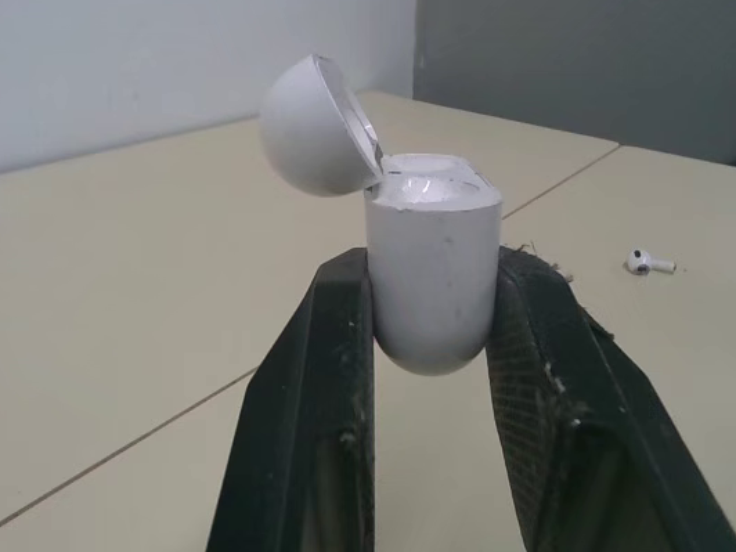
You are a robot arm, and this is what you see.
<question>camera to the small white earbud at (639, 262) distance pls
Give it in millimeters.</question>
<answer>344 millimeters.</answer>
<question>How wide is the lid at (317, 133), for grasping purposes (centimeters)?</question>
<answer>Somewhere near 1.6 centimeters.</answer>
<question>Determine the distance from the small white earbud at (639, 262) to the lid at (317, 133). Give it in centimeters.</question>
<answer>That's roughly 32.0 centimeters.</answer>
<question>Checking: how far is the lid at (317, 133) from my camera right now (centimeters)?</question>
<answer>Depth: 7.5 centimeters.</answer>
